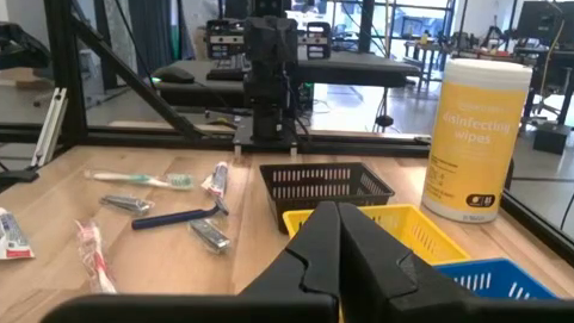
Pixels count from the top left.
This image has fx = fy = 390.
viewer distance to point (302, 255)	0.07 m
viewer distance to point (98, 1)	4.22 m
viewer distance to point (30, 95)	4.21 m
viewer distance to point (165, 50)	5.50 m
